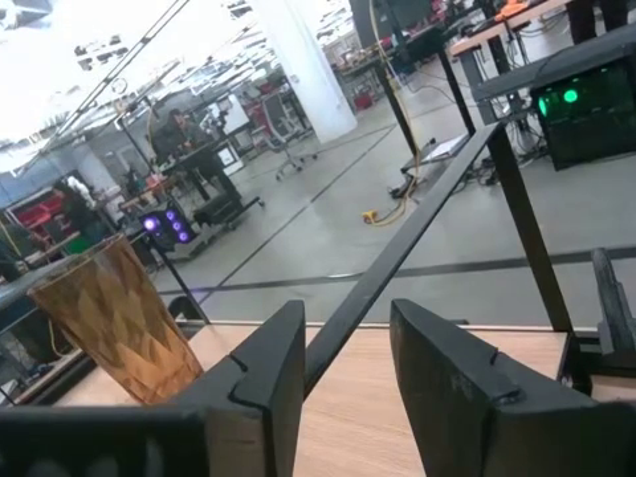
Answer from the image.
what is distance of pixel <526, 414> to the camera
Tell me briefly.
In this image, the depth of pixel <526, 414> is roughly 2.0 in.
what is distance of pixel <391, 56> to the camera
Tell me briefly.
In this image, the depth of pixel <391, 56> is roughly 107.8 in.
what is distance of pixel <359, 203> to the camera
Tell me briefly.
In this image, the depth of pixel <359, 203> is roughly 136.1 in.
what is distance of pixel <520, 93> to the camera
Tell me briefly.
In this image, the depth of pixel <520, 93> is roughly 96.2 in.
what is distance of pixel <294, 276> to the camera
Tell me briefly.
In this image, the depth of pixel <294, 276> is roughly 110.9 in.
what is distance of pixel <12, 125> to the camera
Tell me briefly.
In this image, the depth of pixel <12, 125> is roughly 157.8 in.
